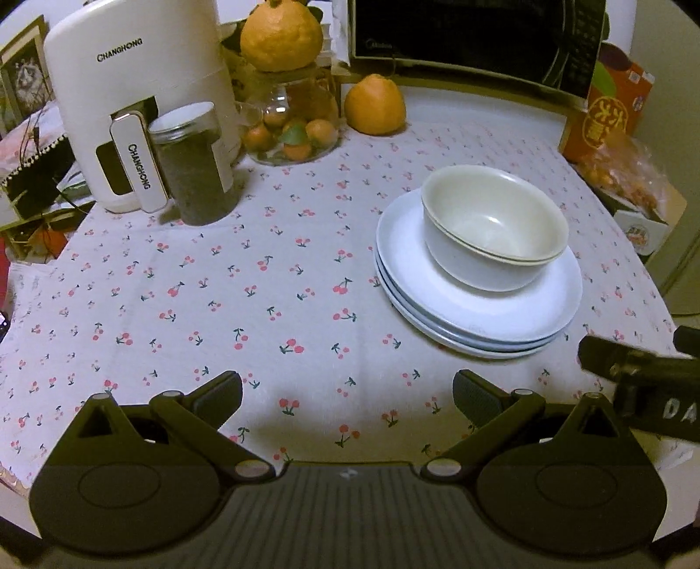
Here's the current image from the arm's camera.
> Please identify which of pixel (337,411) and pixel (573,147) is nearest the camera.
pixel (337,411)
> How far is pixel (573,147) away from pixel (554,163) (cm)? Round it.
32
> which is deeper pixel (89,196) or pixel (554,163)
pixel (89,196)
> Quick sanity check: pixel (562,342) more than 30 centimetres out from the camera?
No.
